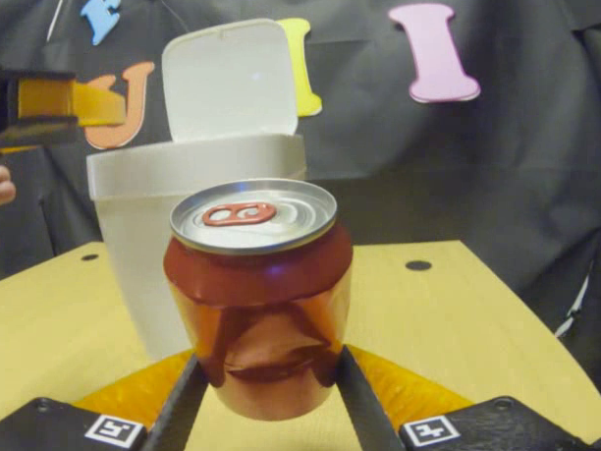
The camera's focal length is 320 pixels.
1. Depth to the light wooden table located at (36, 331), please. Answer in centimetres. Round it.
It's about 37 cm away.
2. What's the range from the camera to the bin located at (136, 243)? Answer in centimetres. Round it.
Close to 26 cm.
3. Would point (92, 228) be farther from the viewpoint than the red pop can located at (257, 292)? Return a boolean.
true
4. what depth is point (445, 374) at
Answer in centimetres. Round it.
I'd say 29 cm.
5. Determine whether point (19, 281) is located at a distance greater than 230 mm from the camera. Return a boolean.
true
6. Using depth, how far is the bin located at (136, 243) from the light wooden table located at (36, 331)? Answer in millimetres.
That's roughly 376 mm.
